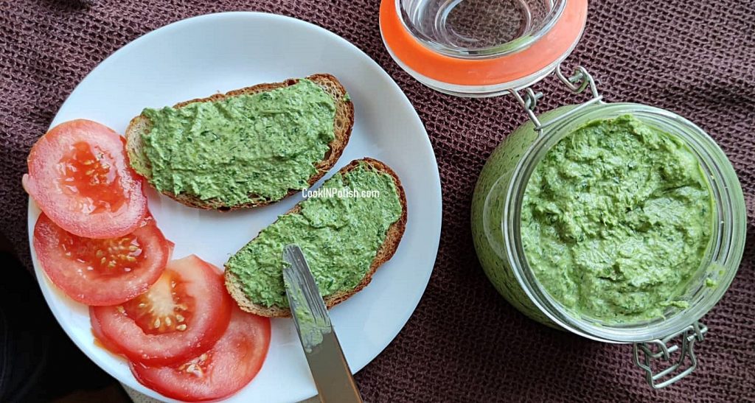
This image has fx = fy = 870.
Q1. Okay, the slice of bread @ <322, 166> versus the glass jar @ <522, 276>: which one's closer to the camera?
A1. the glass jar

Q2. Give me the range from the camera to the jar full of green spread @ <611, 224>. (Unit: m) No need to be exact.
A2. roughly 0.38 m

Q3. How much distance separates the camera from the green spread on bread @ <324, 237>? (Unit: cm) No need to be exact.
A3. roughly 43 cm

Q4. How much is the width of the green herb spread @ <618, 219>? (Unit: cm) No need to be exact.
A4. roughly 9 cm

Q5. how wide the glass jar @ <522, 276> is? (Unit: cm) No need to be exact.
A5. roughly 10 cm

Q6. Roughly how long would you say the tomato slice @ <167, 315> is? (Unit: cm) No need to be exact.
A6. roughly 7 cm

